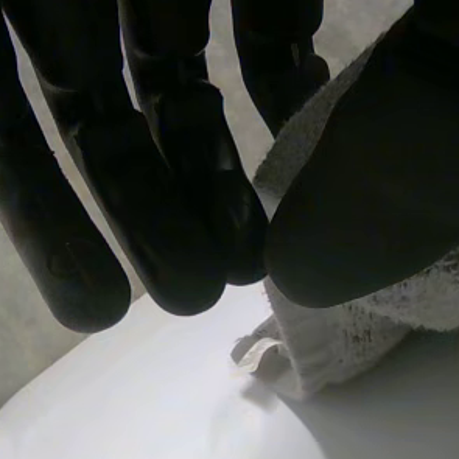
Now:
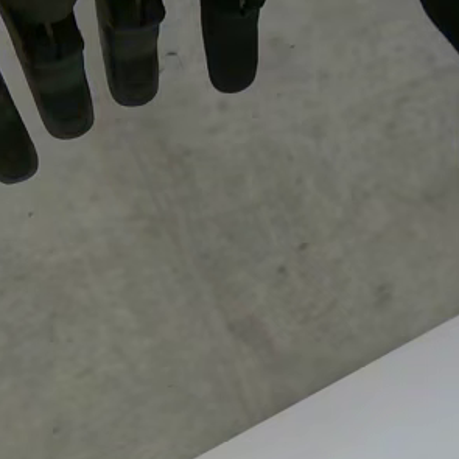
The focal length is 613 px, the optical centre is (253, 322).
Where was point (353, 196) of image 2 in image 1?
out of view
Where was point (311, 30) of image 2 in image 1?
out of view
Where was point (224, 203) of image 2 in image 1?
out of view
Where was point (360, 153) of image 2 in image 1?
out of view
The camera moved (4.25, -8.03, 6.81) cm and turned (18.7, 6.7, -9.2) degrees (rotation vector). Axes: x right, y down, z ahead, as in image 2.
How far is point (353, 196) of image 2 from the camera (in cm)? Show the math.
In image 1: out of view, so can't triangulate
Depth by eye ~ 75.6 cm
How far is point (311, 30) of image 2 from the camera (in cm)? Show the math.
In image 1: out of view, so can't triangulate
Depth by eye ~ 73.2 cm
